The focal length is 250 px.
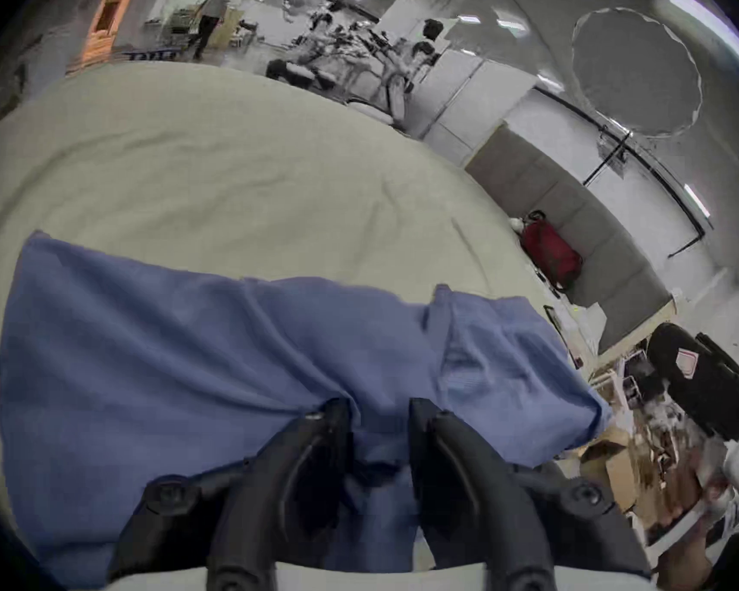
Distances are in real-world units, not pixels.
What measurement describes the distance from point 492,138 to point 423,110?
2.725 metres

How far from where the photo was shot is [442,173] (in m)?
0.729

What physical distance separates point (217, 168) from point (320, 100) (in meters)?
0.715

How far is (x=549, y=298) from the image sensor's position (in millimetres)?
539

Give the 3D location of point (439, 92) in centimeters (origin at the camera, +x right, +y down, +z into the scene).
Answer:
(98.0, -295.9, 264.7)

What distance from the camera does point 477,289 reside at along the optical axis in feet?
1.006

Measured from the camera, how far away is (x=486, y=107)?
208.4 cm

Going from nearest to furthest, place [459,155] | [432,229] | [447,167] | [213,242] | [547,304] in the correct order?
[213,242], [432,229], [547,304], [447,167], [459,155]

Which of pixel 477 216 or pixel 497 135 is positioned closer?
pixel 477 216

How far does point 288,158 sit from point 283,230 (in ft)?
0.484

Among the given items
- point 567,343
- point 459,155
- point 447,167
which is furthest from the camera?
point 459,155

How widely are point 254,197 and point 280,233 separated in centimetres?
5.0

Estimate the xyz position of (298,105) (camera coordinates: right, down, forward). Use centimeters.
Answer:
(-18.5, -47.4, 47.8)

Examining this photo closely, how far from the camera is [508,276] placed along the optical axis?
1.404ft

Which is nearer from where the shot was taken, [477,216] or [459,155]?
[477,216]

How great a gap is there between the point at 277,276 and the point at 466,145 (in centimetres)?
303.3

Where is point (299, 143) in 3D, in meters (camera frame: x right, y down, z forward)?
(-0.107, -0.227, 0.314)

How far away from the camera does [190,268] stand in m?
0.123

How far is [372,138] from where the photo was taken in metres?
0.559

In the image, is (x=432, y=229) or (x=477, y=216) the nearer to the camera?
(x=432, y=229)

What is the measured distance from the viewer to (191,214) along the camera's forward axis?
0.144 metres

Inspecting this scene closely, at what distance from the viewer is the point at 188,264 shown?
0.124m

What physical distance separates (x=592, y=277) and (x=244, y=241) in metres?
1.016
